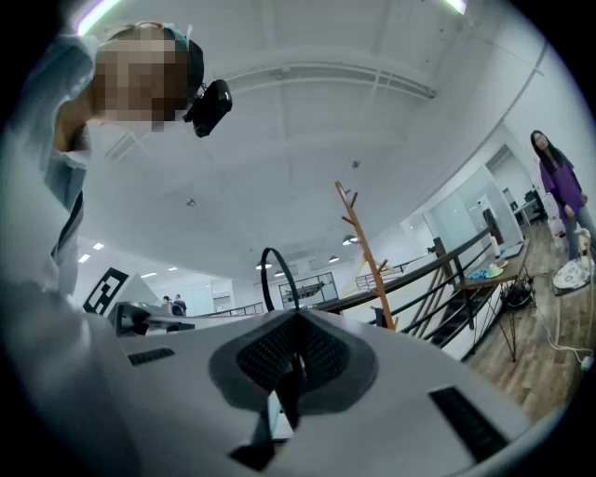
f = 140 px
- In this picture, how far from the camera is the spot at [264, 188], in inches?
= 112.6
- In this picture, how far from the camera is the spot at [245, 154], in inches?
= 83.6
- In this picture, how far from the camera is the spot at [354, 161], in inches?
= 85.2
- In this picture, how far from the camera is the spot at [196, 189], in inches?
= 87.9
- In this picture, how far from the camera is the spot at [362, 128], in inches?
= 83.1
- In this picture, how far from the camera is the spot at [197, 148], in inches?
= 66.6
